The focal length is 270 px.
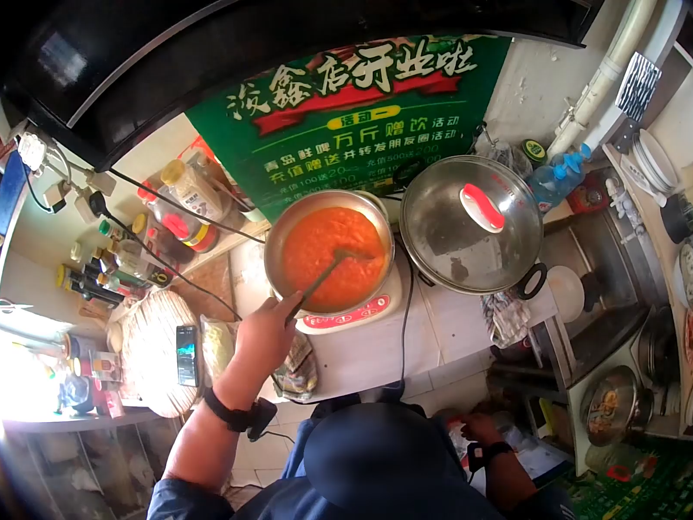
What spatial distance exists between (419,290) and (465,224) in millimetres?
205

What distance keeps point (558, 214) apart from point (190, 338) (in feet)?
3.871

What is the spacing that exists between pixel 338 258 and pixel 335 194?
0.554ft

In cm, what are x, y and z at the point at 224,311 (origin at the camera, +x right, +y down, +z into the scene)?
(-34.2, 14.2, 68.1)

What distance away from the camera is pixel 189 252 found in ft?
2.421

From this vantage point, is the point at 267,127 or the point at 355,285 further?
the point at 355,285

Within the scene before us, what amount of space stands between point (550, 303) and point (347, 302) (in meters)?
0.575

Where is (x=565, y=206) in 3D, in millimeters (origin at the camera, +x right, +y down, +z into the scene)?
(730, -185, 659)

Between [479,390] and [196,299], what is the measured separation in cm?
139.2

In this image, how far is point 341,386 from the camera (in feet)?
2.057

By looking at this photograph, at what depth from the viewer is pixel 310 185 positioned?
63.4 cm

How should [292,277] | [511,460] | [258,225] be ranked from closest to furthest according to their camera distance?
[511,460] < [292,277] < [258,225]

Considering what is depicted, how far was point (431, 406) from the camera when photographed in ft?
4.226

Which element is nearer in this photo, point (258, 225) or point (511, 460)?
point (511, 460)

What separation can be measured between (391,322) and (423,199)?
0.308 meters

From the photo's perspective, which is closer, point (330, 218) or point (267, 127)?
point (267, 127)

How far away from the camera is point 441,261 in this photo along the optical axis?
0.730 meters

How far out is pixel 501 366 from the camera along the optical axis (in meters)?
1.101

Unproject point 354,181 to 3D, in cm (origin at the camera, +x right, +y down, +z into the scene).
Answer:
(1.8, -20.4, 67.5)

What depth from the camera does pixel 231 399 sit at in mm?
299

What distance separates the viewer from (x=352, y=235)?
631 millimetres

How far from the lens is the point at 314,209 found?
657 millimetres

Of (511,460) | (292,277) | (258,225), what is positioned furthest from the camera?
(258,225)
